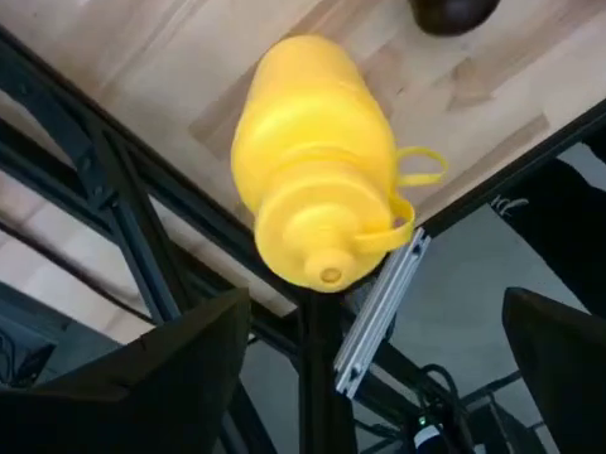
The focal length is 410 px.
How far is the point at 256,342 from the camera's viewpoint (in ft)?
1.330

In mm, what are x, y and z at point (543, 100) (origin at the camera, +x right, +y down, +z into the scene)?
(180, -95, 289)

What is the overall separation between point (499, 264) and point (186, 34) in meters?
1.483

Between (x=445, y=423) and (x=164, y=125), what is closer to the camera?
(x=164, y=125)

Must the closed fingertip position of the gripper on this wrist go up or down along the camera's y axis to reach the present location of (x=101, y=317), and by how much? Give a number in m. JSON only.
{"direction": "down", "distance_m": 0.064}

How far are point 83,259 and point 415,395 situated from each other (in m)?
0.373

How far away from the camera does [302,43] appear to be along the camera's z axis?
24.3cm

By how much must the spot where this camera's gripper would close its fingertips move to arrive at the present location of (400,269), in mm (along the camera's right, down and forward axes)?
(63, 16, 236)

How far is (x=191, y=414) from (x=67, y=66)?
0.276m

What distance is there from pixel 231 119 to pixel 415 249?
7.38 inches

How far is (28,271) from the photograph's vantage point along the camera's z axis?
0.368m

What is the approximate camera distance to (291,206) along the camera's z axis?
0.423ft

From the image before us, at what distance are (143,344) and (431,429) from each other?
0.480 meters

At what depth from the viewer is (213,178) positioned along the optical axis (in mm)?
324

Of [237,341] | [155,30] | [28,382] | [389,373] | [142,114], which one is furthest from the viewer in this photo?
[28,382]

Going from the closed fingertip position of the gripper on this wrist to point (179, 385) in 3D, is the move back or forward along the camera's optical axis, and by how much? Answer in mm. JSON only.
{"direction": "back", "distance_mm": 36}

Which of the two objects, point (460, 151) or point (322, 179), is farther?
point (460, 151)

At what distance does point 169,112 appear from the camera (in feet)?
0.966

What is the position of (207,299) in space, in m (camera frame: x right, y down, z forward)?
(-0.082, 0.063, 0.365)

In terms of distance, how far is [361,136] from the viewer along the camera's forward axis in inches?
6.22

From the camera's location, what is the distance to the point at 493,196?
33.8 centimetres

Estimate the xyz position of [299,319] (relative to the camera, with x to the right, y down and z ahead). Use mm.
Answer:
(-2, 80, 356)

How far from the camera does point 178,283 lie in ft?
0.802

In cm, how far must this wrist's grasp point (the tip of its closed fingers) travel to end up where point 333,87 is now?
9.4

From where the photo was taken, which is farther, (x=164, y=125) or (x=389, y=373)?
(x=389, y=373)

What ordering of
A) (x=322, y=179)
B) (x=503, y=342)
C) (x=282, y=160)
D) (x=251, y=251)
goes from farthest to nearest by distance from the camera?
1. (x=503, y=342)
2. (x=251, y=251)
3. (x=282, y=160)
4. (x=322, y=179)

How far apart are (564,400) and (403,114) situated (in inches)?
9.79
